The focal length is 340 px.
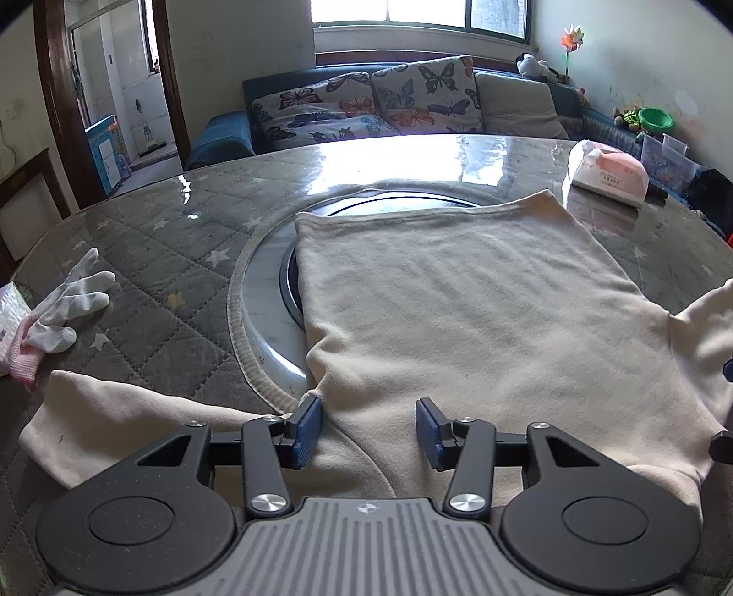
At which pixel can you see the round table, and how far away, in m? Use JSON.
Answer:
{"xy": [150, 257], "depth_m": 0.291}

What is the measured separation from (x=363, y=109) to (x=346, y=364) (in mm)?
1689

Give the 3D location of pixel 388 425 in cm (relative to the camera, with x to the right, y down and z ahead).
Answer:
(1.0, 5.1, 16.5)

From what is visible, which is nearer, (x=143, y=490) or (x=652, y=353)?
(x=143, y=490)

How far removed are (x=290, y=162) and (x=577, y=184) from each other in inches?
16.30

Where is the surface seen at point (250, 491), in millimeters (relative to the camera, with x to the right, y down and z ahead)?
(-25, 36, 64)

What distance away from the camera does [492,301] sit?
0.769ft

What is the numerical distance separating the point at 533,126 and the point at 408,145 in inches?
67.83

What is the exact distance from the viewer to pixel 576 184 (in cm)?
39.1

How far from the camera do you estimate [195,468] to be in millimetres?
69

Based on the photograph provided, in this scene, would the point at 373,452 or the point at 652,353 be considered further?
the point at 652,353

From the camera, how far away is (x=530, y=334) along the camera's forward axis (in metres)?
0.211

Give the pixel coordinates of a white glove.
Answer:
(68,301)

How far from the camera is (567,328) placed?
0.693 ft

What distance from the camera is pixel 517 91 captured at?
61.87 inches

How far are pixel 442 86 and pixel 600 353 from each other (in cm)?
187.0

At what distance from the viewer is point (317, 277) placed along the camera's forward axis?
0.252 m

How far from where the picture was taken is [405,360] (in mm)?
200

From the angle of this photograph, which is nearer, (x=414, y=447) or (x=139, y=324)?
(x=414, y=447)
